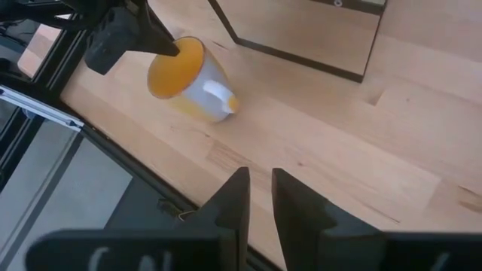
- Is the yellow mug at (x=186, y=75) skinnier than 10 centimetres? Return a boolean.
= true
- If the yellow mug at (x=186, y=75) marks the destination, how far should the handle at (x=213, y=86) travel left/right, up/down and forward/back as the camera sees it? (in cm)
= left 3, up 1, back 1
